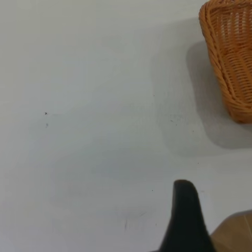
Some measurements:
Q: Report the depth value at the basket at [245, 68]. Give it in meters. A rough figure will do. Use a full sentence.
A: Measured from the camera, the basket at [245, 68] is 0.50 meters away.
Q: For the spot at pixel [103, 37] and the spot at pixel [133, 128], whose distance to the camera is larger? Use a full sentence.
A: Of the spot at pixel [103, 37] and the spot at pixel [133, 128], the camera is farther from the spot at pixel [103, 37].
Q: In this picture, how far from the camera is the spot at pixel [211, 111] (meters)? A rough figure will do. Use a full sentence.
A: The camera is separated from the spot at pixel [211, 111] by 0.49 meters.
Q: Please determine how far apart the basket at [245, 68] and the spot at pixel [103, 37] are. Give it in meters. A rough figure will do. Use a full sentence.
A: The actual distance between the basket at [245, 68] and the spot at pixel [103, 37] is close to 0.24 meters.
